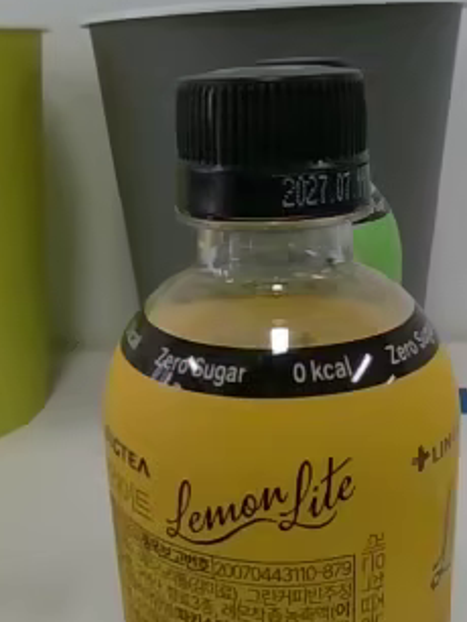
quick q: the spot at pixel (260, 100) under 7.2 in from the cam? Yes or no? yes
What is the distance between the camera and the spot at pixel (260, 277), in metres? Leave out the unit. 0.124
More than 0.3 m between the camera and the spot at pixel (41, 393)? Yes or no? yes
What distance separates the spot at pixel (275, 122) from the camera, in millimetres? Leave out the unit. 115
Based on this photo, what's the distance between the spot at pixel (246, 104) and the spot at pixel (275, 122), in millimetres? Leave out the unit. 5
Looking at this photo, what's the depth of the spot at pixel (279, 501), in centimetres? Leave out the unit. 11.5
